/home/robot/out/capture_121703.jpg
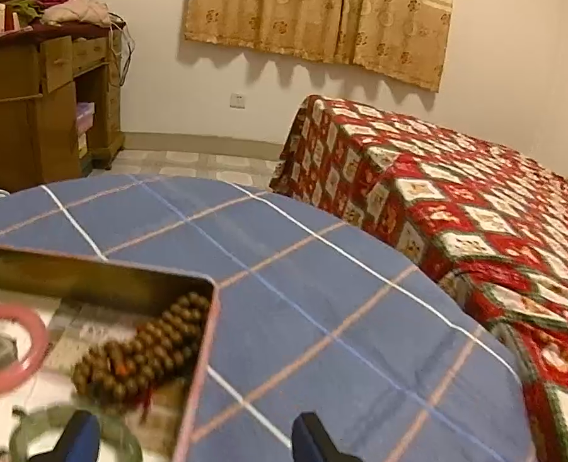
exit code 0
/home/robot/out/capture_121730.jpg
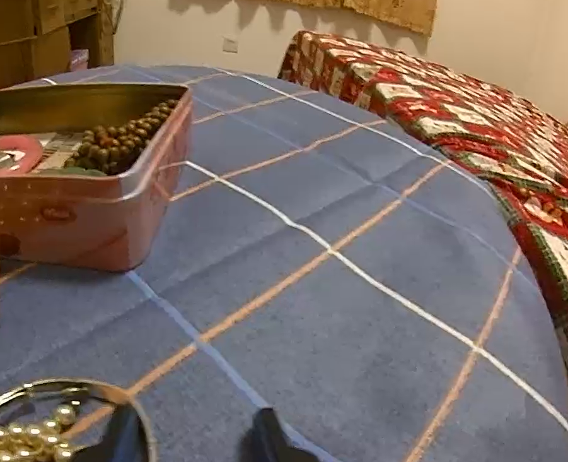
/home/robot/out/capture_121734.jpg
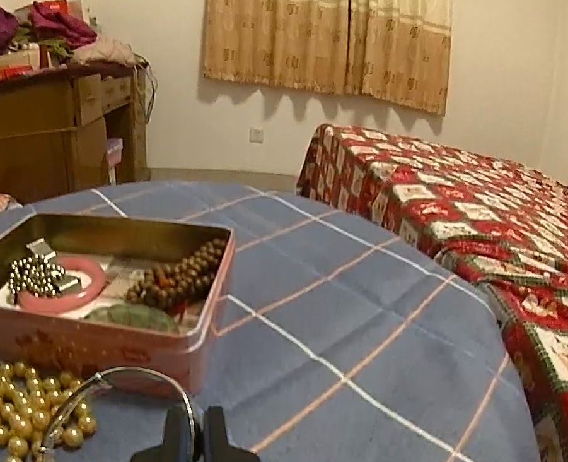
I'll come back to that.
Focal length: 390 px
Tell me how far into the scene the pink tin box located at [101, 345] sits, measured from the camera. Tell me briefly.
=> 7.5in or so.
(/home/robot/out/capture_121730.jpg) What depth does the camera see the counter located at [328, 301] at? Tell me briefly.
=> Depth: 6.8in.
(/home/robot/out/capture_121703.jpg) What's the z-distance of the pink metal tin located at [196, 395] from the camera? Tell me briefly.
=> About 6.1in.
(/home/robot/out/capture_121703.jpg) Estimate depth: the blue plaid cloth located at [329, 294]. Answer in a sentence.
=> The blue plaid cloth located at [329, 294] sits about 12.4in away.
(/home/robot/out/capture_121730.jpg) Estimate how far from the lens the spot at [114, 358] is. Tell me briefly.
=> Approximately 5.0in.
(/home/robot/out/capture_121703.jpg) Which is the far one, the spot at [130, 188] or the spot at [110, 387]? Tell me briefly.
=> the spot at [130, 188]
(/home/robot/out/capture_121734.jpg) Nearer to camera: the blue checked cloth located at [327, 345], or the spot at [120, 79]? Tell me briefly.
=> the blue checked cloth located at [327, 345]
